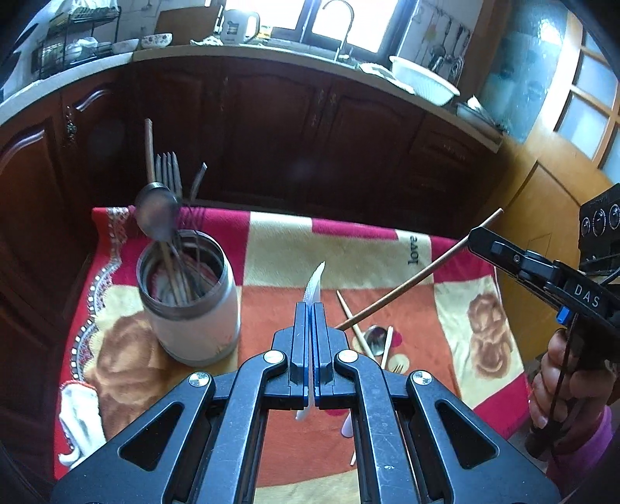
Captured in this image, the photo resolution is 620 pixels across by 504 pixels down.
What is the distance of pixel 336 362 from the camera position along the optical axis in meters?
0.079

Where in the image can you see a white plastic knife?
(314, 285)

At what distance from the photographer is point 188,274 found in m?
0.207

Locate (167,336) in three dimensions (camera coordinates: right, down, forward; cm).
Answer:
(-12.8, 7.5, 18.3)

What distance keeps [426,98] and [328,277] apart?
3.301 ft

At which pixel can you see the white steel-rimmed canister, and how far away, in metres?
(190,309), 0.164 metres

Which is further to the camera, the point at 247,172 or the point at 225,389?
the point at 247,172

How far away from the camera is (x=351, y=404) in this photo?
67 millimetres

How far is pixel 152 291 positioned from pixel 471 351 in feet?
1.623

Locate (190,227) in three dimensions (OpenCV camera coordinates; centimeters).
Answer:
(-16.7, -3.8, 31.4)

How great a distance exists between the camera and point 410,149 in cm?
91.8

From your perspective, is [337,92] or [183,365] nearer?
[183,365]

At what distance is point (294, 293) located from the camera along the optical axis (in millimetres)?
341

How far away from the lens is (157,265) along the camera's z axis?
7.43 inches

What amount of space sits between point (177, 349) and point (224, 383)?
0.177 m

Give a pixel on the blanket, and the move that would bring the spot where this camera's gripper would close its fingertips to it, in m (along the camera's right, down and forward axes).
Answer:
(348, 249), offset (0.067, -0.043, 0.249)

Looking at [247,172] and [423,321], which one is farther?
[247,172]

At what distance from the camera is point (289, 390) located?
0.069 m

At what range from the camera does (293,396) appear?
67 millimetres

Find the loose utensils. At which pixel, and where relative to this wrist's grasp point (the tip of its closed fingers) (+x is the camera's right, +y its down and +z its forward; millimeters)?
(372, 338), offset (93, 83, 181)

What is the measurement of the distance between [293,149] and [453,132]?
73.4 cm
